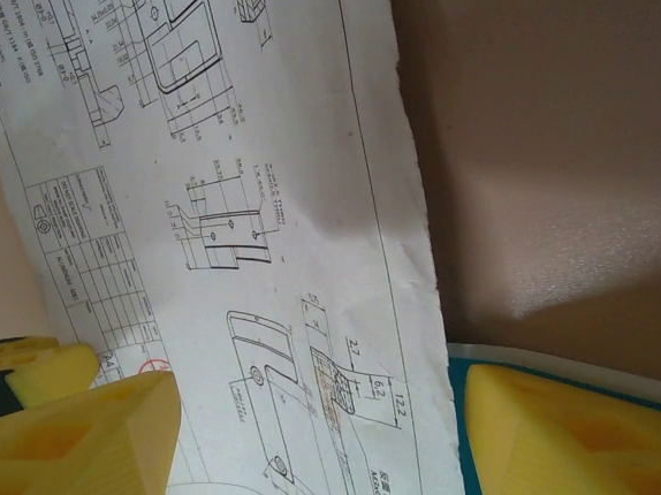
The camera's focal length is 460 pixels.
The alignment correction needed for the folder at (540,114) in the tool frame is 3.7 cm right and 5.5 cm up.
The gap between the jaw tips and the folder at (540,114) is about 6.7 cm.
